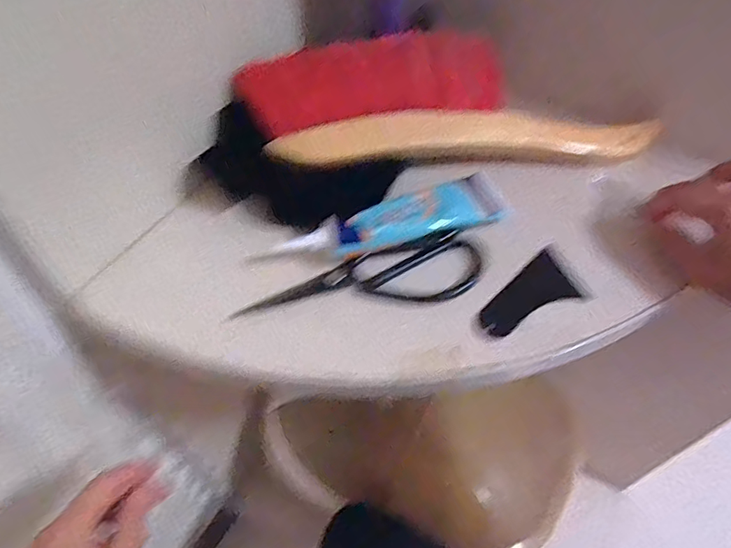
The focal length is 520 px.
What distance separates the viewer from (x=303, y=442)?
0.686 m

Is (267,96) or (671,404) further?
(671,404)

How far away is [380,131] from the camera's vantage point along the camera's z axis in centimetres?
43.2

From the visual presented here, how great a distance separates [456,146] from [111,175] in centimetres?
27.9

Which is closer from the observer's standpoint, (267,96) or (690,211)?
(690,211)

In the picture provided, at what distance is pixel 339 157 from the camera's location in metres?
0.430

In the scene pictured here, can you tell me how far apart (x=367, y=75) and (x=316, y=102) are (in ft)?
0.163

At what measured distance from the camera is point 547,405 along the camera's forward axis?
29.57 inches

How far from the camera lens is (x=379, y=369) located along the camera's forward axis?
35.7cm

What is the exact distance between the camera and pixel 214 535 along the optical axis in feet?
2.701

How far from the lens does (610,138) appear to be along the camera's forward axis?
0.469 metres

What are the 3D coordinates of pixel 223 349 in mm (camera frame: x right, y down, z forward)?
(-98, 52, 356)

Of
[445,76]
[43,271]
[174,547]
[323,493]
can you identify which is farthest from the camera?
[174,547]

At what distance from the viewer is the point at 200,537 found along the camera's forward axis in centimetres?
79.4

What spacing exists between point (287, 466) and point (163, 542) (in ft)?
0.749

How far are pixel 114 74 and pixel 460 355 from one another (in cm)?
34.0

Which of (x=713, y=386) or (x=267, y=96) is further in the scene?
(x=713, y=386)

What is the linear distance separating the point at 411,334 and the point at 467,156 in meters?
0.165

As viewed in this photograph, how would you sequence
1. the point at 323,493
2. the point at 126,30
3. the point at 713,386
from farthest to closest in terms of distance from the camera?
the point at 323,493
the point at 713,386
the point at 126,30

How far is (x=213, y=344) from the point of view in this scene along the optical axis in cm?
35.7

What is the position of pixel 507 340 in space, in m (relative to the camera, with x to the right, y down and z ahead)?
(0.100, 0.047, 0.364)

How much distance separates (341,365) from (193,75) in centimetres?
27.1

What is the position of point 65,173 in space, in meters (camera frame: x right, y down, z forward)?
(-0.222, -0.074, 0.382)
